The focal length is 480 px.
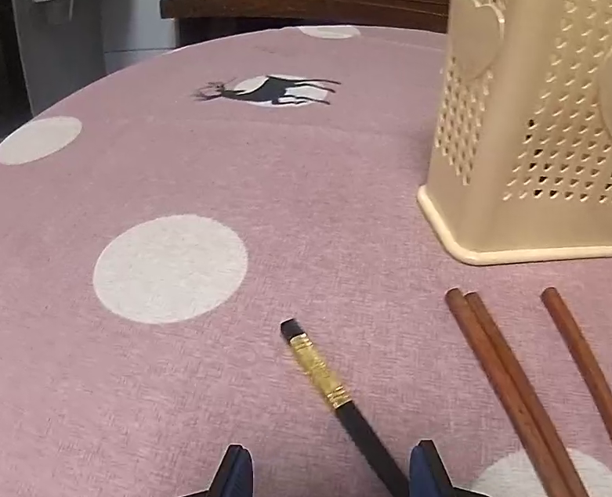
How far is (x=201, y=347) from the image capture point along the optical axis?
0.17m

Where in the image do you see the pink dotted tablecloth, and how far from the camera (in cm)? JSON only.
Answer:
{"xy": [95, 184], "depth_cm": 26.2}

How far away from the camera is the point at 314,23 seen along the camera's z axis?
731 mm

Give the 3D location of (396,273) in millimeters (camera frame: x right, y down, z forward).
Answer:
(39, 11, 208)

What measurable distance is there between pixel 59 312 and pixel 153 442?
8.0 centimetres

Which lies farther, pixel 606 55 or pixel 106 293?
pixel 106 293

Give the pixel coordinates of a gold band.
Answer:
[323, 379]

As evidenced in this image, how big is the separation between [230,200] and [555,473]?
7.67 inches

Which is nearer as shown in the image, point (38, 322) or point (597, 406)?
point (597, 406)

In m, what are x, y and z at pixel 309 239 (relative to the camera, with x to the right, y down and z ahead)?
(0.001, -0.004, 0.224)

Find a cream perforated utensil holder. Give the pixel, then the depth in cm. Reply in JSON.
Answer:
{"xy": [581, 121], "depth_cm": 16.9}

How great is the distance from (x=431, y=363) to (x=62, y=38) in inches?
33.32

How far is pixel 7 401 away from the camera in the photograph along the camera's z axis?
0.498 feet

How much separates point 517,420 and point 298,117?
0.807ft

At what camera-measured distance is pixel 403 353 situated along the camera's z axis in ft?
0.57

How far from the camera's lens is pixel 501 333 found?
177 millimetres

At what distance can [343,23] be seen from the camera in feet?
2.33

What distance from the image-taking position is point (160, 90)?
14.56 inches

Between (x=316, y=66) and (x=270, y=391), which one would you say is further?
(x=316, y=66)

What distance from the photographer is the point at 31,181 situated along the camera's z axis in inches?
10.56
